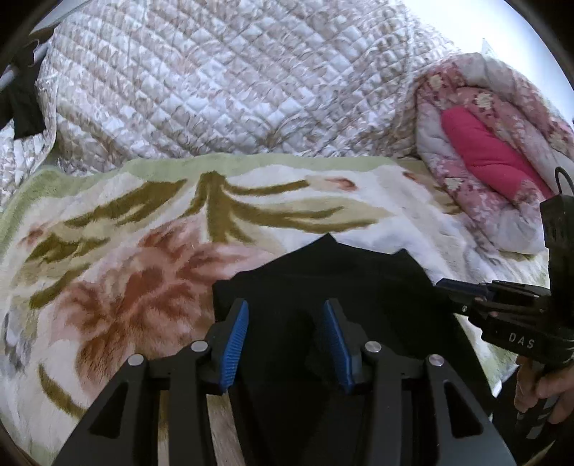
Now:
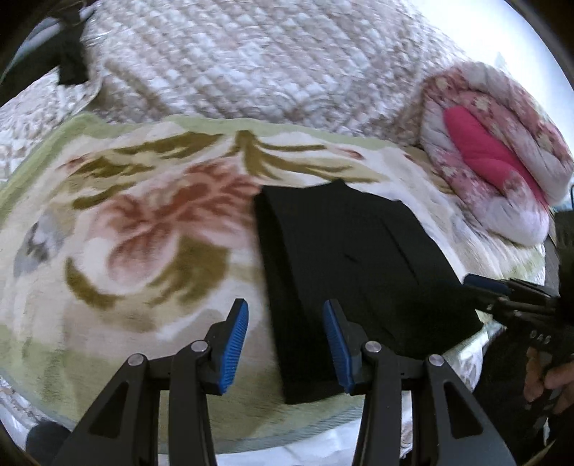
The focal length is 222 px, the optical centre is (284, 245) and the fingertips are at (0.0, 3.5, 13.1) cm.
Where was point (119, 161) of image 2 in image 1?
[70, 237]
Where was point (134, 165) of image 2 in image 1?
[86, 240]
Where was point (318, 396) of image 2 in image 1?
out of view
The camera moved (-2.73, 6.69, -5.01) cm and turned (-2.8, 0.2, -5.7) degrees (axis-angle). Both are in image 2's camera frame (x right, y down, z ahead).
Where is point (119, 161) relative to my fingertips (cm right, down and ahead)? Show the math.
Same point in image 1: (70, 237)
Lens distortion: too large to triangulate
Depth by eye ≈ 20.8 cm
Right of the camera ≈ -20.9 cm
Down from the camera ≈ -10.8 cm
From the fingertips = (right, down, depth) − fingertips = (-20.9, -10.8, 20.8) − (0.0, 3.5, 13.1) = (-20.9, -14.3, 7.7) cm
Between the fingers? no
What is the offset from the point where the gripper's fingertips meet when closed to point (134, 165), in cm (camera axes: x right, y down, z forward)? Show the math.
Same point in image 1: (86, 240)
Lens distortion: too large to triangulate
Depth by eye ≈ 22.2 cm
Right of the camera ≈ -19.1 cm
Down from the camera ≈ -10.3 cm
From the fingertips = (right, down, depth) − fingertips = (-19.1, -10.3, 22.2) − (0.0, 3.5, 13.1) = (-19.1, -13.8, 9.1) cm
Between the fingers? no
